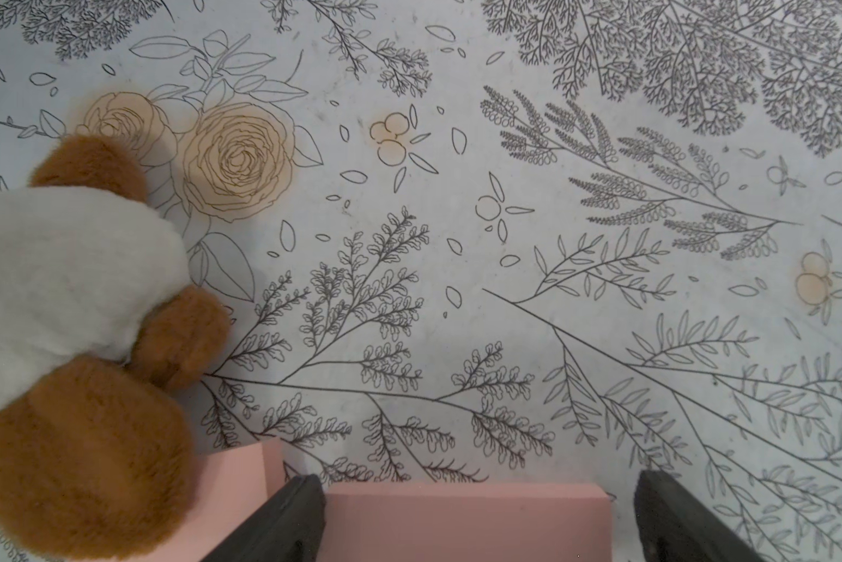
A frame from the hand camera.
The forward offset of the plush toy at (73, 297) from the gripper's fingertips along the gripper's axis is 1.2 centimeters.
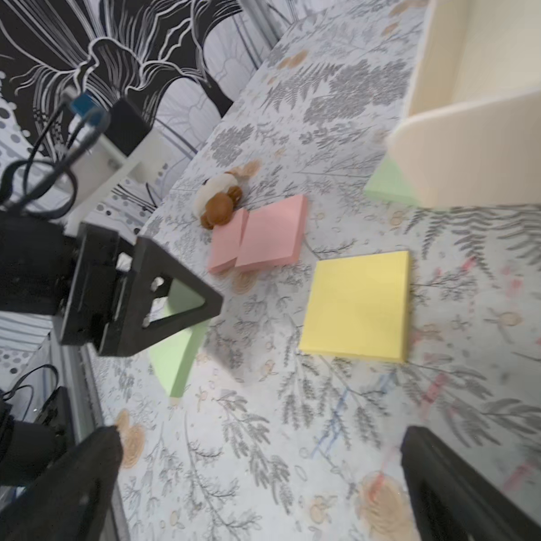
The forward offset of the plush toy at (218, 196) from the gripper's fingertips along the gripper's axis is 33.8 centimeters.
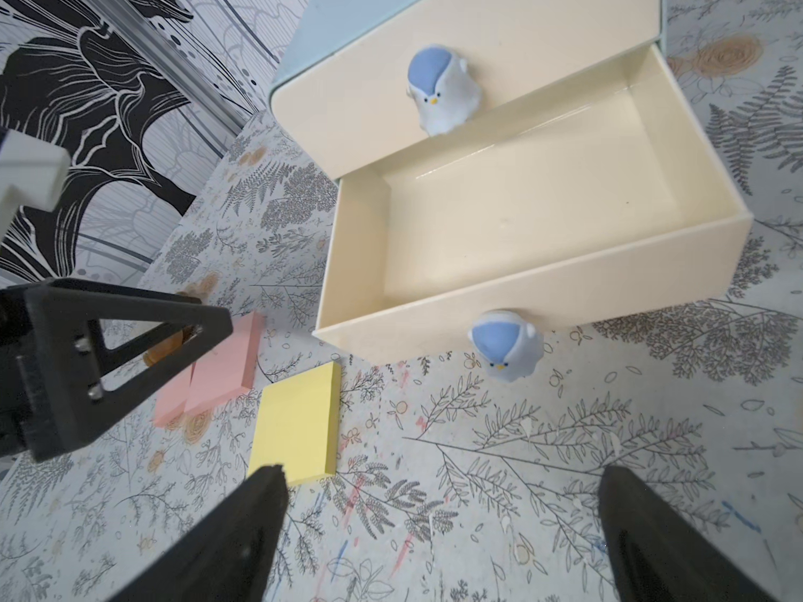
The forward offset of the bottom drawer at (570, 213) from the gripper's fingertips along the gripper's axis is 12.4 centimeters.
